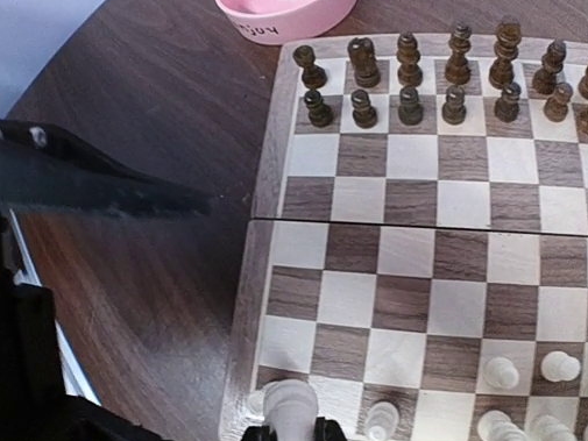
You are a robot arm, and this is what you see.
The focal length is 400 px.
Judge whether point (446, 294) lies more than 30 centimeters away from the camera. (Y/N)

N

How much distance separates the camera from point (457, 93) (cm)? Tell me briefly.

Point (457, 93) has a depth from the camera of 20.2 centimeters.

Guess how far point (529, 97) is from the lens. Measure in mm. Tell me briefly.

In camera coordinates, point (529, 97) has a depth of 214 millimeters.

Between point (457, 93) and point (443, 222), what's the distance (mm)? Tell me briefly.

The distance from point (457, 93) to point (443, 222) is 73 millimeters.

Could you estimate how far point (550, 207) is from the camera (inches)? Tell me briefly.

The camera sees point (550, 207) at a depth of 7.6 inches.

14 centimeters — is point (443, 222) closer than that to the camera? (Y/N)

N

